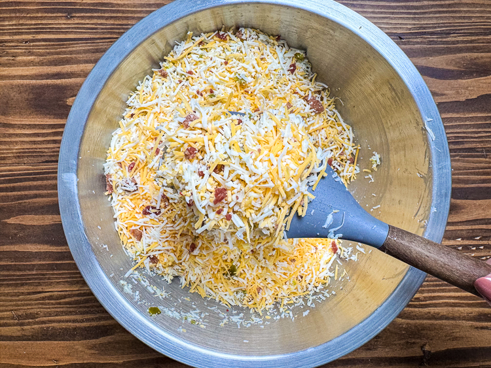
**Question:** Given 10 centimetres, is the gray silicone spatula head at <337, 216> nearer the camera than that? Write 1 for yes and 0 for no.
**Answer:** 0

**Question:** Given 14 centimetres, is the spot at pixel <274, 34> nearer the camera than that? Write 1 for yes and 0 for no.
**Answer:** 0

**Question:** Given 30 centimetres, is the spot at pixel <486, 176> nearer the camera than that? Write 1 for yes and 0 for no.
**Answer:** 0

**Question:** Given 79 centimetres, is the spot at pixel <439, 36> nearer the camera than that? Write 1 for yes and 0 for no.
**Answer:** 1

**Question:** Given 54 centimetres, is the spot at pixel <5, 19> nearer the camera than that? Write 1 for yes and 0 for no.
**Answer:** 1

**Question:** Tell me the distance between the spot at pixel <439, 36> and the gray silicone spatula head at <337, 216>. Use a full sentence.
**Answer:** The distance from the spot at pixel <439, 36> to the gray silicone spatula head at <337, 216> is 6.6 inches.

